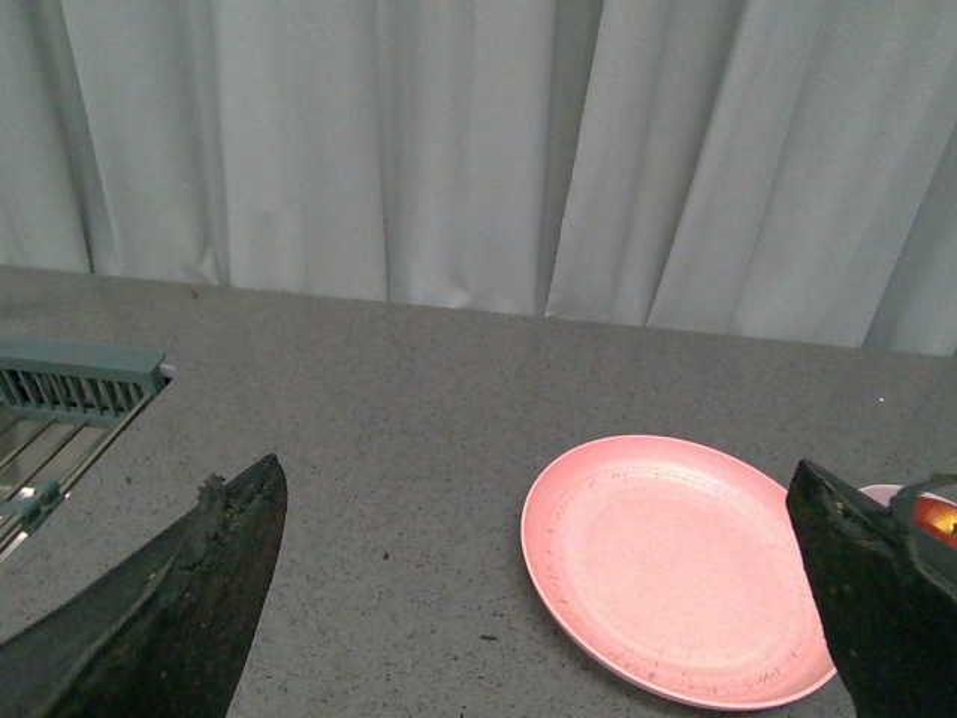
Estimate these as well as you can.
> what in-plane offset gets the end effector aligned with the plate at pixel 673,561 in the wrist cam view
I need it in millimeters.
132 millimetres right and 270 millimetres down, then it's aligned.
> Determine if the end effector, advanced 100 millimetres along its pointing direction, would still be short of the apple at pixel 938,518. True or false?
True
> Left or right of the claw is the apple at pixel 938,518?
The answer is right.
